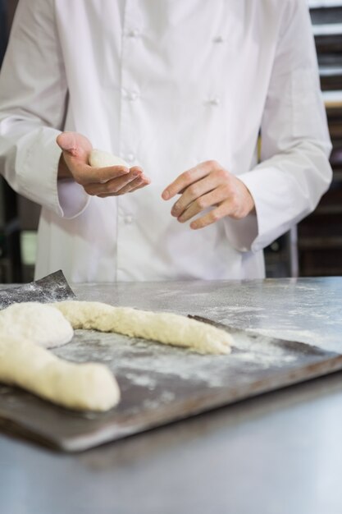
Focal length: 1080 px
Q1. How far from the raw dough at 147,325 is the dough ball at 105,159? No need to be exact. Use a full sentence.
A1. Taking depth into account, the dough ball at 105,159 and the raw dough at 147,325 are 0.5 m apart.

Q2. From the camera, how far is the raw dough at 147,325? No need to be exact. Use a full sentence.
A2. The range from the camera to the raw dough at 147,325 is 1.5 m.

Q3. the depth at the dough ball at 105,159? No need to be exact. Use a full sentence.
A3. In this image, the depth of the dough ball at 105,159 is roughly 2.0 m.

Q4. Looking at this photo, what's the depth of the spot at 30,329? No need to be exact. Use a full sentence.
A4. In this image, the depth of the spot at 30,329 is roughly 1.5 m.

